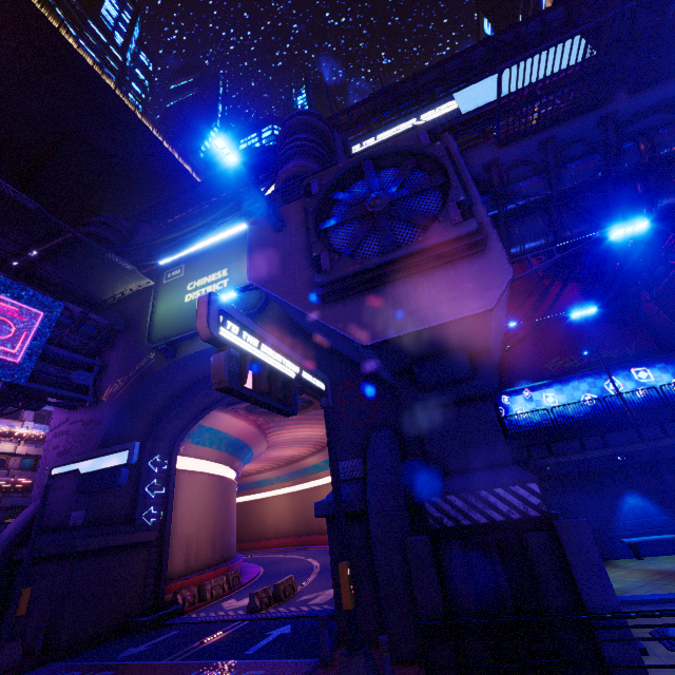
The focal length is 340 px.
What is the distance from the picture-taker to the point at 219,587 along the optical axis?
21.3m

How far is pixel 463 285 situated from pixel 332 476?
5965 millimetres

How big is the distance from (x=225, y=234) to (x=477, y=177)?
537 inches

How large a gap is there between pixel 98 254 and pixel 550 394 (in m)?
28.8

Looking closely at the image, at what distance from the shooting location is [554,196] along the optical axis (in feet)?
33.4

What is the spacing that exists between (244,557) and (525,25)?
72199mm

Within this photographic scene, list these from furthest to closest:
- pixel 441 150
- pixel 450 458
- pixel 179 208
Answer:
pixel 179 208 > pixel 450 458 > pixel 441 150

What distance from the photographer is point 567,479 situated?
55.1 ft

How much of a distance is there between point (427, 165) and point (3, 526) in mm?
45037

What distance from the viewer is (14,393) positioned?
51.5ft

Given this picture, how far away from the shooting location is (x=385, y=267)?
8352 mm

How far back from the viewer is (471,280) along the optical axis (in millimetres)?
8172

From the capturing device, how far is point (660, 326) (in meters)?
24.5

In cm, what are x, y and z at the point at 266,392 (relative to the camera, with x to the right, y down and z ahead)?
(-145, 113, 686)

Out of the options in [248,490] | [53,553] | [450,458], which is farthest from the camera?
[248,490]

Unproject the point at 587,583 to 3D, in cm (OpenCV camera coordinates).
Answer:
(511, 502, 688)

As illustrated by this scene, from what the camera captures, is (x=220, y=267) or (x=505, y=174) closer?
(x=505, y=174)

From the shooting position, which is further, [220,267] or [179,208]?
[179,208]

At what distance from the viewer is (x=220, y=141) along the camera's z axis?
9000mm

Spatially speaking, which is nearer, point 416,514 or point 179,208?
point 416,514

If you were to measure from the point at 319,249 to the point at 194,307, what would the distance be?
11747mm

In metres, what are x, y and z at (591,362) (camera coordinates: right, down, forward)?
(18.48, 1.81, 24.59)

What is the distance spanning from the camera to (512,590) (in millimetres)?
7324
